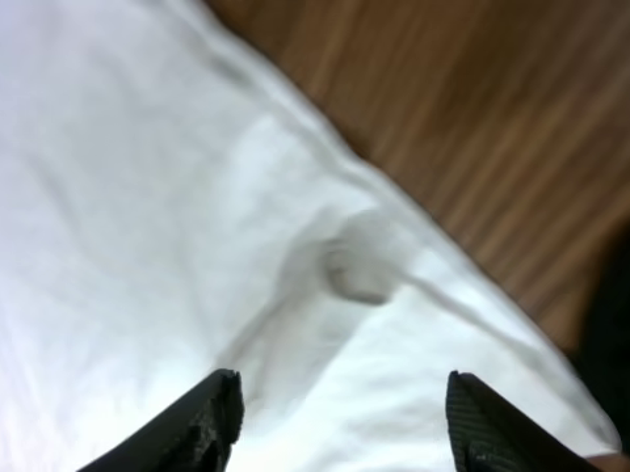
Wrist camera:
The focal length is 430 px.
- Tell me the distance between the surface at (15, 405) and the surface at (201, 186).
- ~0.229 m
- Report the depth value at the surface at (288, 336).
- 0.182 m.
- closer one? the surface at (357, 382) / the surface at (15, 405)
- Looks like the surface at (357, 382).
